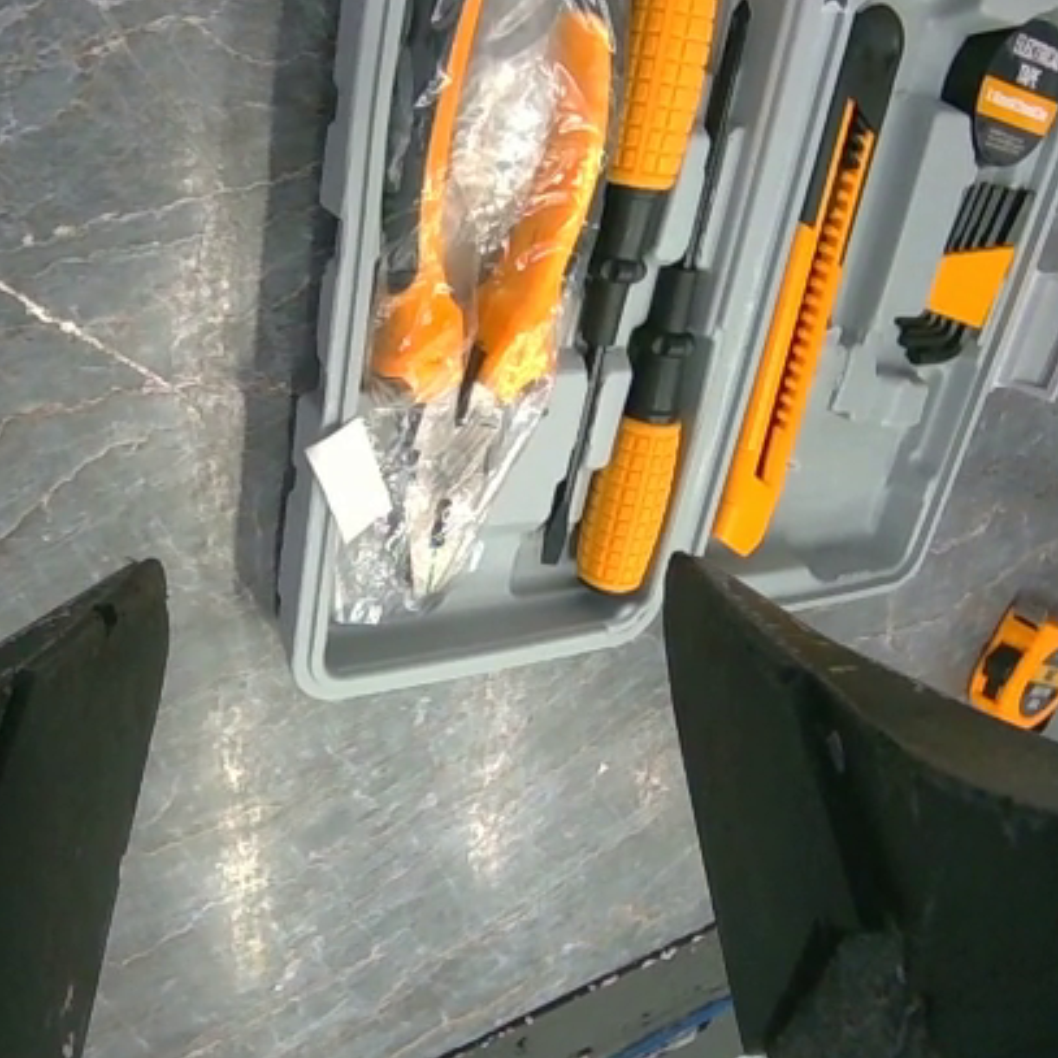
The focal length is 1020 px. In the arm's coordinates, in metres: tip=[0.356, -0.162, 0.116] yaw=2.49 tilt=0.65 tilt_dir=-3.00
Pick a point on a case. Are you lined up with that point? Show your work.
Case: at (887, 425)
Spot straight below the gripper: (200, 374)
Offset right in the image ≈ 0.222 m
Offset up in the image ≈ -0.050 m
Image right, in the arm's axes = (cos(yaw), sin(yaw)) = (cos(2.49), sin(2.49)) = (-0.795, 0.606)
Image up, in the arm's axes = (-sin(yaw), cos(yaw)) = (-0.606, -0.795)
Move = offset right · image right + offset up · image up = 0.222 · (-0.795, 0.606) + (-0.050) · (-0.606, -0.795) = (-0.146, 0.174) m
New position = tip + move = (0.356, -0.162) + (-0.146, 0.174) = (0.210, 0.012) m
Length of the move = √((-0.146)² + 0.174²) = 0.227 m
Lined up (within 0.02 m)? 0.227 ≥ 0.02, so no
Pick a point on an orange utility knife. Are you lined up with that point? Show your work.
Orange utility knife: at (770, 425)
Spot straight below the gripper: (200, 374)
Offset right in the image ≈ 0.166 m
Offset up in the image ≈ -0.038 m
Image right, in the arm's axes = (cos(yaw), sin(yaw)) = (cos(2.49), sin(2.49)) = (-0.795, 0.606)
Image up, in the arm's axes = (-sin(yaw), cos(yaw)) = (-0.606, -0.795)
Move = offset right · image right + offset up · image up = 0.166 · (-0.795, 0.606) + (-0.038) · (-0.606, -0.795) = (-0.109, 0.131) m
New position = tip + move = (0.356, -0.162) + (-0.109, 0.131) = (0.247, -0.031) m
Length of the move = √((-0.109)² + 0.131²) = 0.170 m
Lined up (within 0.02 m)? 0.170 ≥ 0.02, so no
